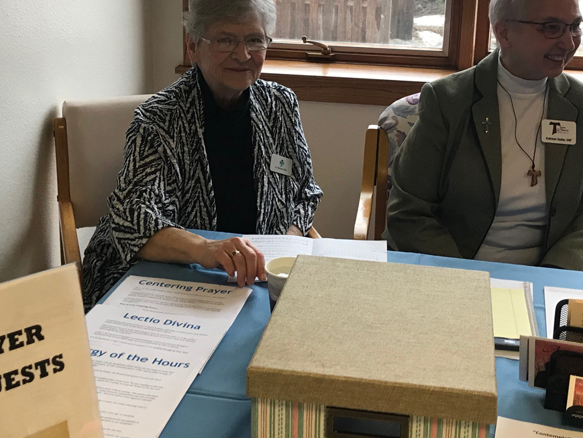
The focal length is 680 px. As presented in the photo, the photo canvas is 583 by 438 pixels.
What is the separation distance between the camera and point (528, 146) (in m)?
2.00

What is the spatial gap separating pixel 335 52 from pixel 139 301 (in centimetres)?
202

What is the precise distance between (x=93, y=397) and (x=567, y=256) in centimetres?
146

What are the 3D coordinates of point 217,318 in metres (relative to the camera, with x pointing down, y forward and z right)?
(0.17, 1.19, -0.13)

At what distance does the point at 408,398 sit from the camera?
72 cm

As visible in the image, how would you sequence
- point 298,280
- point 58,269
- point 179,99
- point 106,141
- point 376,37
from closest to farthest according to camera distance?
point 58,269, point 298,280, point 179,99, point 106,141, point 376,37

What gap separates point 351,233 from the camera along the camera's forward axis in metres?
2.95

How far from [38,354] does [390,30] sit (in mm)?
2592

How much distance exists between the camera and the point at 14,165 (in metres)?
2.01

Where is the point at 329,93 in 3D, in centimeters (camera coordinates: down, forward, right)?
(-50, 276, 15)

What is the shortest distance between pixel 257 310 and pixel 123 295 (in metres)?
0.25

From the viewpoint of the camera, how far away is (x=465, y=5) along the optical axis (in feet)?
9.19

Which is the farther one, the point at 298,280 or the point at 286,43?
the point at 286,43

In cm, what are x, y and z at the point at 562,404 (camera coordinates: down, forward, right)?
(26, 94, 38)

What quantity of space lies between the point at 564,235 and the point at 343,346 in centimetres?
137

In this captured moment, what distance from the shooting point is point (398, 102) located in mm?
2251

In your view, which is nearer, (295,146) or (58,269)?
(58,269)

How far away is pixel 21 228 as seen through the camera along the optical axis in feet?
6.79

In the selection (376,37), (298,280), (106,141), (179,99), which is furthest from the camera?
(376,37)

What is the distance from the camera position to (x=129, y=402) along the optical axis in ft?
3.10

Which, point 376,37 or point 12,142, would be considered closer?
point 12,142

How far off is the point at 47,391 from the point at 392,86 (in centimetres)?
222

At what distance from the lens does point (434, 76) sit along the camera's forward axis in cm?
279
